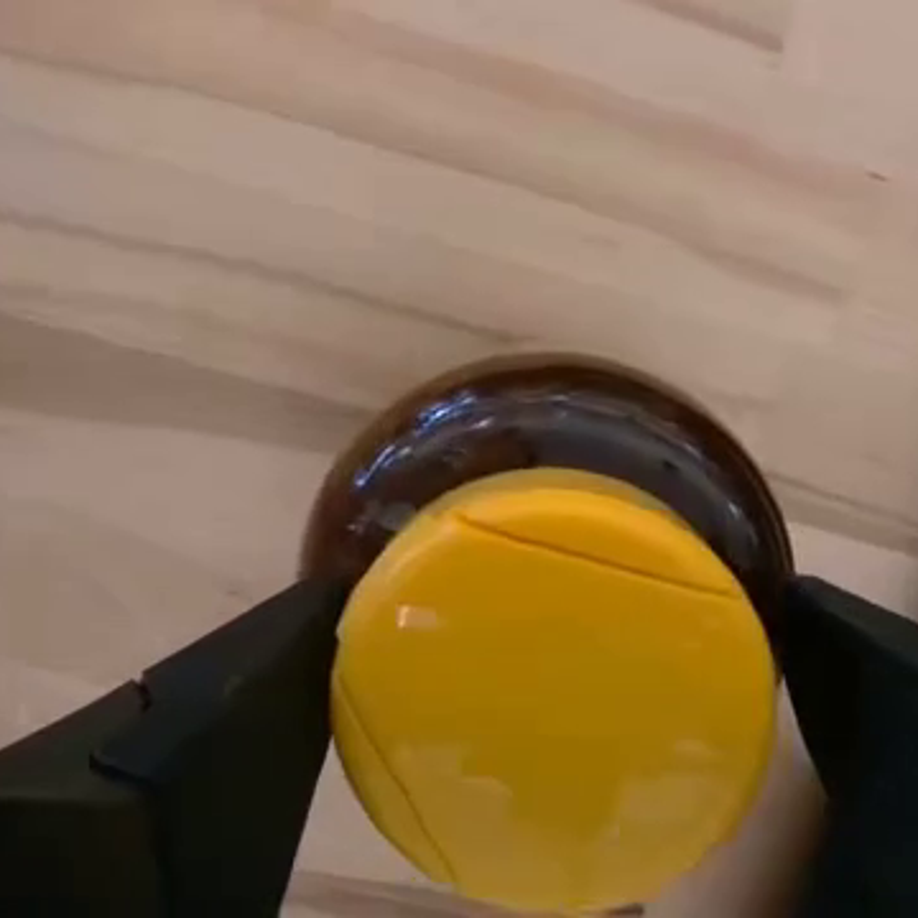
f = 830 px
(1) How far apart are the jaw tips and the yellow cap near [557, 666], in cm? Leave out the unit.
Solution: 2.1
